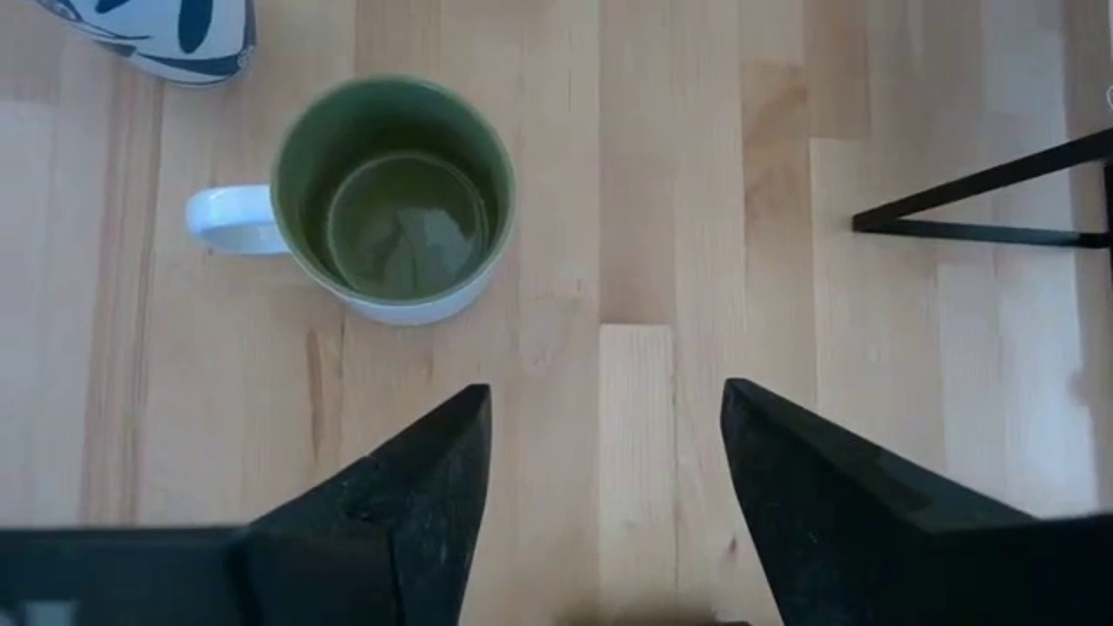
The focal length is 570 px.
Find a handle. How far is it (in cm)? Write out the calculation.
Location: (230, 214)
Edge pixels: (186, 224), (273, 218)
Size in the image = sqrt((273 - 186)**2 + (224 - 218)**2) = 87 px
True size ~ 3.6 cm
Distance = focal length * true size / size in the image = 570 * 3.6 / 87 = 23.6 cm
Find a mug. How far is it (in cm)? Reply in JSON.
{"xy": [385, 206], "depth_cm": 30.5}
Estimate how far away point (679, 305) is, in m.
0.340
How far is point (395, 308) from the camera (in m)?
0.222
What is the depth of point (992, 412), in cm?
37.8
